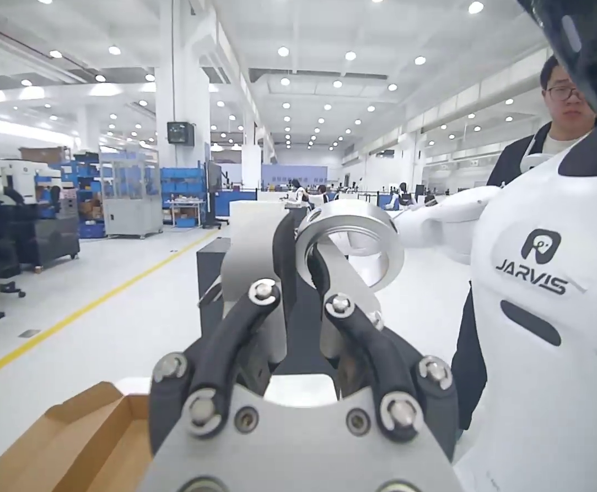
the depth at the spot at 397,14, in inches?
190.3 inches.
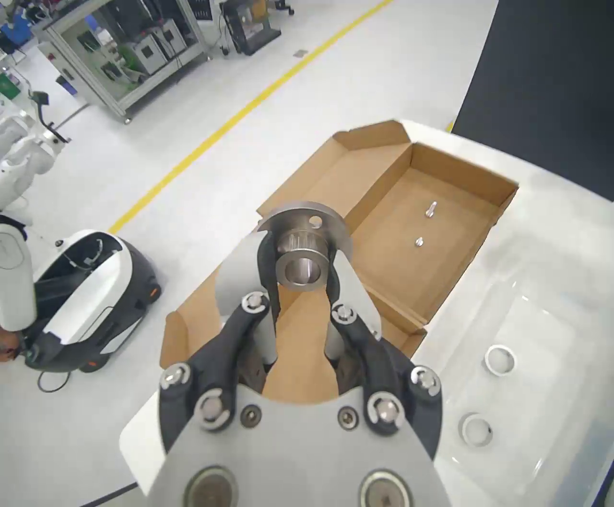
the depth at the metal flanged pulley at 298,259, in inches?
5.0 inches.
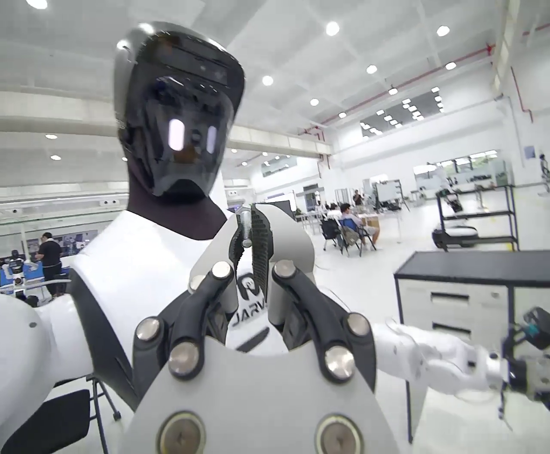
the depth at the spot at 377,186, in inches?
242.7 inches.
